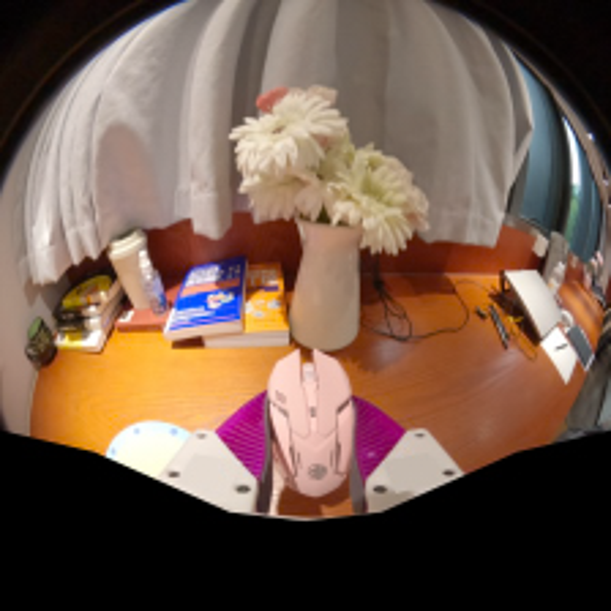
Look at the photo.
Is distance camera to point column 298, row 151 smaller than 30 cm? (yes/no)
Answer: yes
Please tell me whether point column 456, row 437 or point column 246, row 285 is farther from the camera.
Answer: point column 246, row 285
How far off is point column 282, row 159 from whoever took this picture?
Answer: 17.2 cm
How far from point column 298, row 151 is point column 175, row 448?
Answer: 37.6 cm
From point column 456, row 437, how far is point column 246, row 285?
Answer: 47.4 cm
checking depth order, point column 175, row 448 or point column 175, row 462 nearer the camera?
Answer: point column 175, row 462
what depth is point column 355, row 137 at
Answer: 37.4 cm
